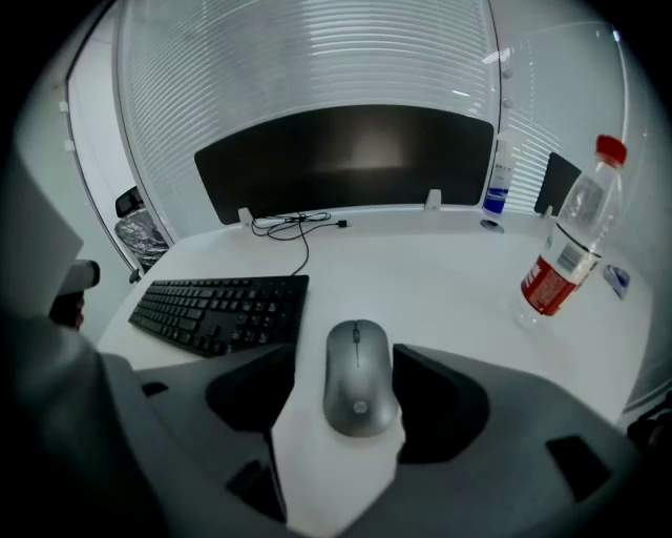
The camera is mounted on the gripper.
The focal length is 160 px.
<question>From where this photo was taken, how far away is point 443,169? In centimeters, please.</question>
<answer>31.1 cm from the camera.</answer>
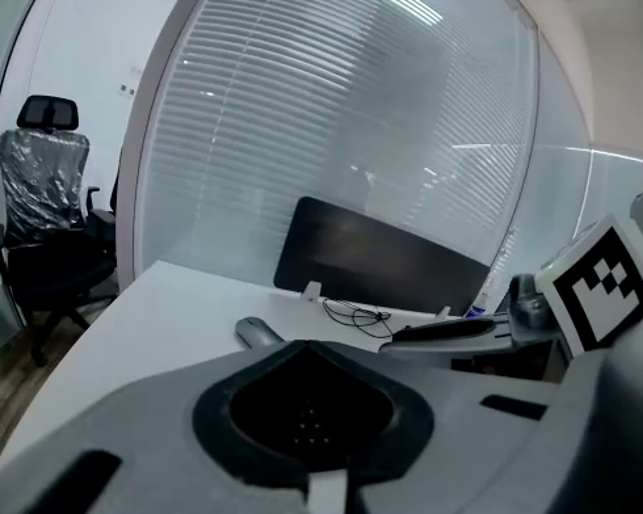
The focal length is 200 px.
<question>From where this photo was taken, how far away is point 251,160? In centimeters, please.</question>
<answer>39.1 cm from the camera.</answer>
